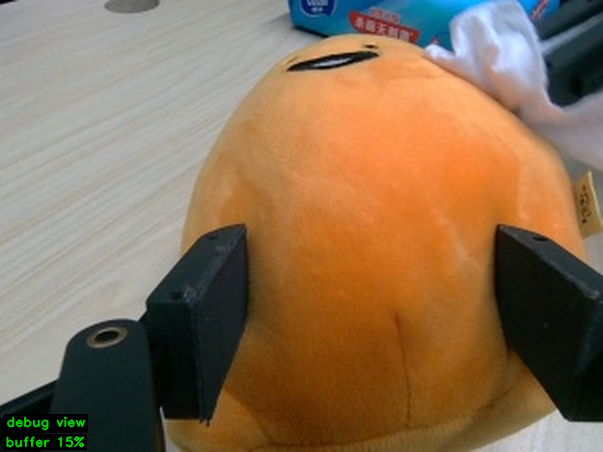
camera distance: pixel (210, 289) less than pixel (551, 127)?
yep
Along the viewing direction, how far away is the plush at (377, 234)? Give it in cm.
Estimated at 8.6 cm.
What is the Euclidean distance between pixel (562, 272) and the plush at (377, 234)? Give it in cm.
It comes to 3.5 cm.
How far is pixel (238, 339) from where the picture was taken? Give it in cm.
Somewhere near 8.8 cm.
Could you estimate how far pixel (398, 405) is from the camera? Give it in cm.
Maybe 8.6 cm.
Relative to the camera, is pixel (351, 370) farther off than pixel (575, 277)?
yep
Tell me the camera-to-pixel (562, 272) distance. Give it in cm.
I'd estimate 6.9 cm.
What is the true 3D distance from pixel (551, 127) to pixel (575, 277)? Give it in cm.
Roughly 6.0 cm in a straight line.
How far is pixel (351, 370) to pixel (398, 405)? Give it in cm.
Roughly 1.3 cm in a straight line.
